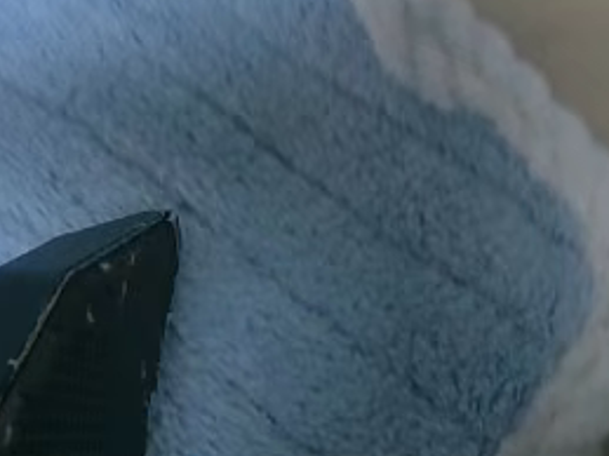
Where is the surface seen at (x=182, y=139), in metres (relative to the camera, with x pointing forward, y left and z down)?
(0.107, 0.014, -0.010)

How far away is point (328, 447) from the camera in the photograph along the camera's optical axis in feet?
0.310

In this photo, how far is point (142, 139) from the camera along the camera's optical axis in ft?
0.353

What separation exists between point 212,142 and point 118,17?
20 mm

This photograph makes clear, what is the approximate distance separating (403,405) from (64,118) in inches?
1.98

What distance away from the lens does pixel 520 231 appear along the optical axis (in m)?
0.101

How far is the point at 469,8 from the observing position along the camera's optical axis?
11.1cm

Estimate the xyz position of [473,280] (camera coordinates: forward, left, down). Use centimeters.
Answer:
(9.9, -1.8, 0.6)

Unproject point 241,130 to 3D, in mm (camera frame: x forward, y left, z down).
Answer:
(106, 7, -11)

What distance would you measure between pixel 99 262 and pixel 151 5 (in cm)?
4.0

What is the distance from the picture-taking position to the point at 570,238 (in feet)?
0.328

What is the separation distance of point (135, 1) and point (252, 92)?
19 mm

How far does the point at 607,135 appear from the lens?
0.341ft

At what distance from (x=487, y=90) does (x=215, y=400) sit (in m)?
0.046

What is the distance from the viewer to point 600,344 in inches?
3.77

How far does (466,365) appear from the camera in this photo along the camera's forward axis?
0.097m

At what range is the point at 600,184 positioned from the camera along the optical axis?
10.2cm
